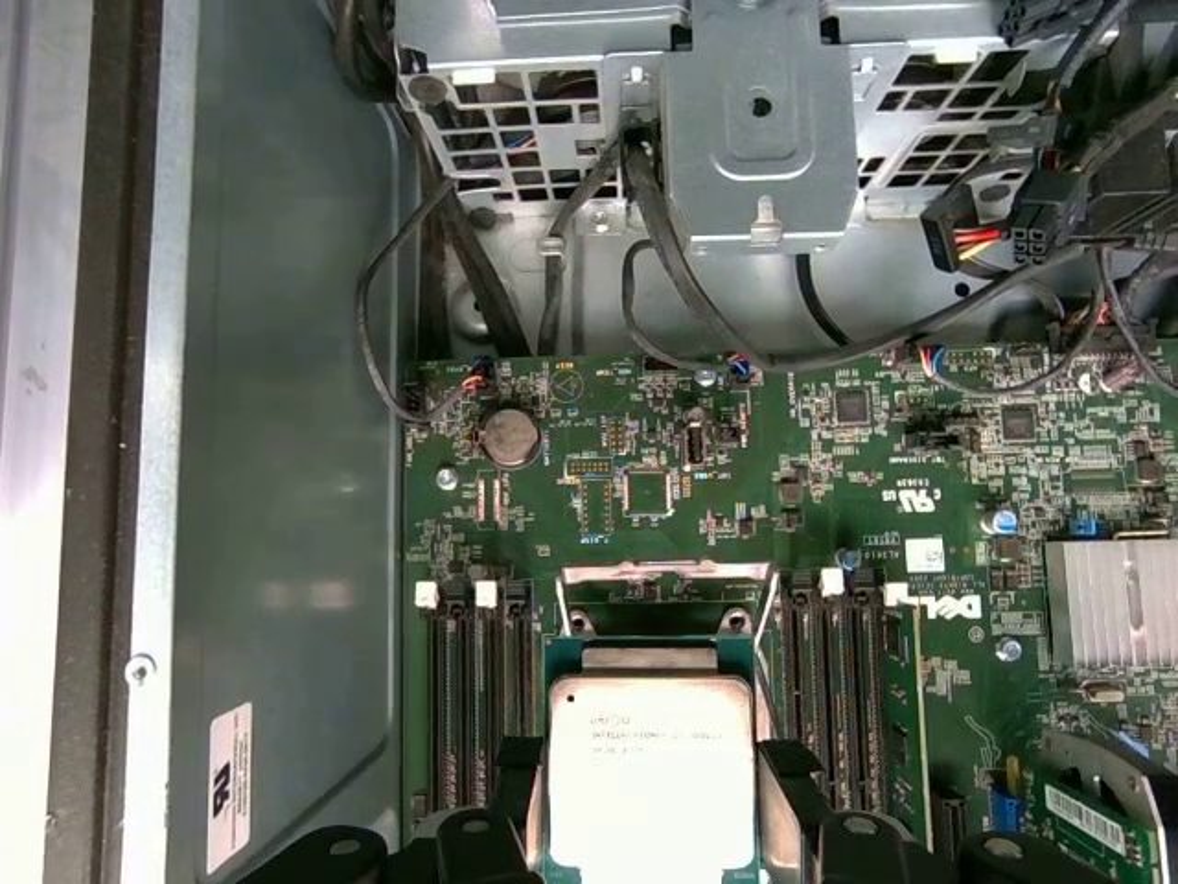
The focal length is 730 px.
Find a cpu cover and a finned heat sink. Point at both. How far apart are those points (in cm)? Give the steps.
Cpu cover: pixel (654, 577), depth ≈ 25.8 cm
Finned heat sink: pixel (1112, 606), depth ≈ 23.8 cm
Gap in the image plane ≈ 15.0 cm
Depth gap = 25.8 - 23.8 = 2.0 cm
Straight-line distance = √(gap in the image plane² + depth gap²) = √(15.0² + 2.0²) = 15.1 cm
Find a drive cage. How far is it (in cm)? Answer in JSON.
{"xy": [764, 111], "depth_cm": 18.9}
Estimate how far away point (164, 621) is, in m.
0.116
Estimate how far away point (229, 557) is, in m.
0.153
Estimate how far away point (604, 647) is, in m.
0.165
